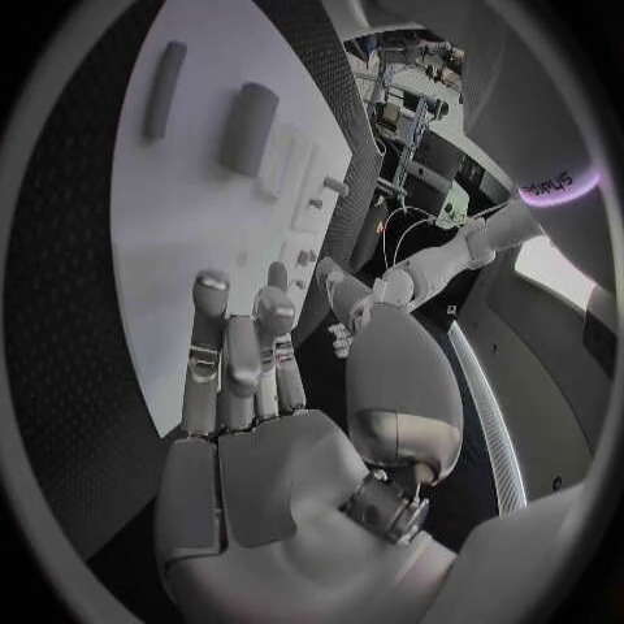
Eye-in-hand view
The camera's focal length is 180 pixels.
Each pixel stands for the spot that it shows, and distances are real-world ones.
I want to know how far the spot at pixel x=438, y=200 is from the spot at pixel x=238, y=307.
139.2 cm
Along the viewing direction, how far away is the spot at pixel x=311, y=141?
19.6 cm
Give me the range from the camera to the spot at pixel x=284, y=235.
25.2 cm
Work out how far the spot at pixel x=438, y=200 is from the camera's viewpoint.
93.5 cm
